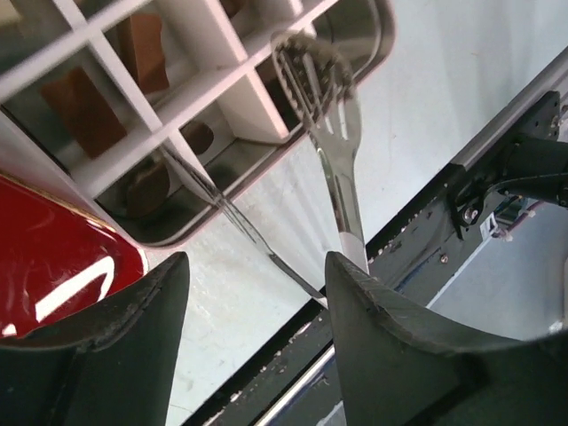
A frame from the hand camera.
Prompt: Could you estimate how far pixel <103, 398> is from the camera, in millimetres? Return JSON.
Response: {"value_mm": 65}

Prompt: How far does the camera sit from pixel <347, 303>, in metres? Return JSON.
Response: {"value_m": 0.11}

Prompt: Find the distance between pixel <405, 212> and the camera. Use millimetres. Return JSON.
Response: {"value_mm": 368}

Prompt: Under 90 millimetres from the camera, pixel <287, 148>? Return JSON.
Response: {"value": false}

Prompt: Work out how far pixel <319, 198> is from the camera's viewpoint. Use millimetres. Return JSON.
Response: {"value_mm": 295}

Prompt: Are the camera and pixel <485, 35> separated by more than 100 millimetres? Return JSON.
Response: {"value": true}

